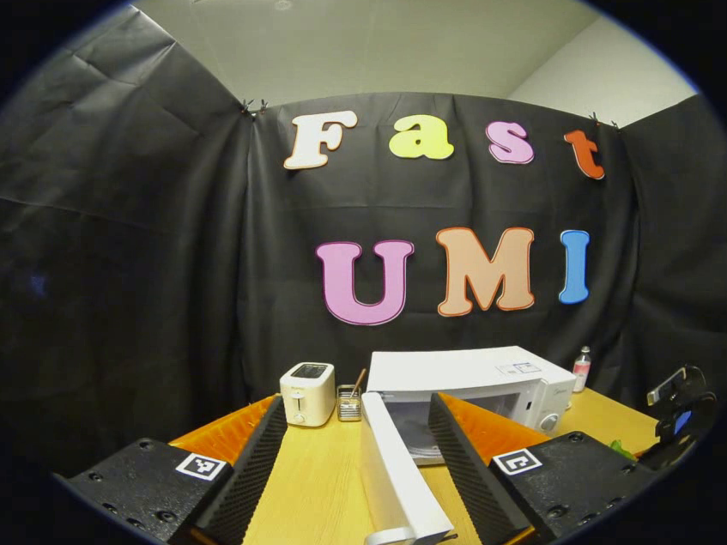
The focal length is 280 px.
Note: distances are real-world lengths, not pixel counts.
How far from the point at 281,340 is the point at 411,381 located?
559 millimetres

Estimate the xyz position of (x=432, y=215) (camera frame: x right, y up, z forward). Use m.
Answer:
(0.222, 0.207, 0.849)

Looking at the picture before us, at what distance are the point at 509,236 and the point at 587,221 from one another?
15.83 inches

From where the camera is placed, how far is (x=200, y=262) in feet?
2.301

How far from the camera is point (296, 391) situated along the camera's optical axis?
605 mm

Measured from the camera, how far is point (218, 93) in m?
0.693

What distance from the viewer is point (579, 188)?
0.798m

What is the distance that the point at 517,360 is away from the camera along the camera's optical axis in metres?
0.512

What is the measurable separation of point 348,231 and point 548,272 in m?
0.714

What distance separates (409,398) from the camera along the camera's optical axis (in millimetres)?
409

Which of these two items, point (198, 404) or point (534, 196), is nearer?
point (198, 404)

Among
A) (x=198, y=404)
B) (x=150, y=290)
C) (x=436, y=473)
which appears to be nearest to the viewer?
(x=436, y=473)

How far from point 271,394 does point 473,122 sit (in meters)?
1.390

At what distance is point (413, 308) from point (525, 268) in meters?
0.416

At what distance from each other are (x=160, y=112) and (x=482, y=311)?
1190 mm

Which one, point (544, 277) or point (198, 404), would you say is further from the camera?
point (544, 277)

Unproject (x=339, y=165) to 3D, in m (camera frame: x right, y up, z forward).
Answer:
(-0.082, 0.428, 0.893)

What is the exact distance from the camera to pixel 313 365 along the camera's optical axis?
0.766 m

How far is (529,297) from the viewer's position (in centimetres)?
80.2

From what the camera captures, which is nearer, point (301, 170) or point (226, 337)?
point (226, 337)

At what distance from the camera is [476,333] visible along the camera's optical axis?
2.676 feet

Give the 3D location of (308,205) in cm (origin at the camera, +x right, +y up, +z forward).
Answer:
(-18.5, 25.8, 89.2)

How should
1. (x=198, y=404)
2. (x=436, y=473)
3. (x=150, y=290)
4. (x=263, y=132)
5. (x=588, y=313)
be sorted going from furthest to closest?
(x=263, y=132)
(x=588, y=313)
(x=198, y=404)
(x=150, y=290)
(x=436, y=473)
